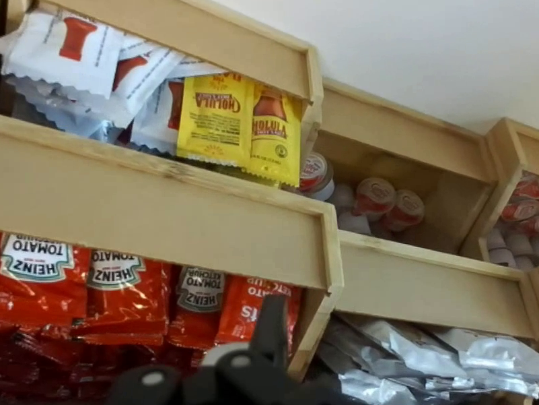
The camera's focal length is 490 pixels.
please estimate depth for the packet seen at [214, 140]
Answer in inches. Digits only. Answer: 10.6
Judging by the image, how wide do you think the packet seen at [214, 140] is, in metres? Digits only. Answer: 0.038
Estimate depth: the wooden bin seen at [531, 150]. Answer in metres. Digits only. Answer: 0.379
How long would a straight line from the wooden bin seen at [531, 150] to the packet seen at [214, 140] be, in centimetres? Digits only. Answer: 24.4
